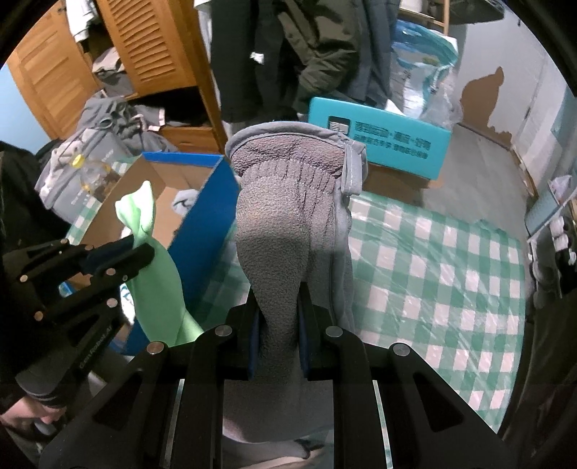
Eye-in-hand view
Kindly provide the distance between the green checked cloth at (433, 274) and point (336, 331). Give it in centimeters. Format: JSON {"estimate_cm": 32.6}
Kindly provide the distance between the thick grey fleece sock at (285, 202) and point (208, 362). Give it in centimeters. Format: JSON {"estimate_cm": 8.0}
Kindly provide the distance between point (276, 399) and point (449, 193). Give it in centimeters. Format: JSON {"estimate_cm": 108.0}
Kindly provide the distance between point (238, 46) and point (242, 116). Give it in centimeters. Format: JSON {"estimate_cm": 21.1}
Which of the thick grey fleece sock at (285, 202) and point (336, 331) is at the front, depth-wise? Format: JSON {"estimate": "point (336, 331)"}
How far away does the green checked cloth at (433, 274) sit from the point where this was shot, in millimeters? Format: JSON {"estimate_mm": 302}
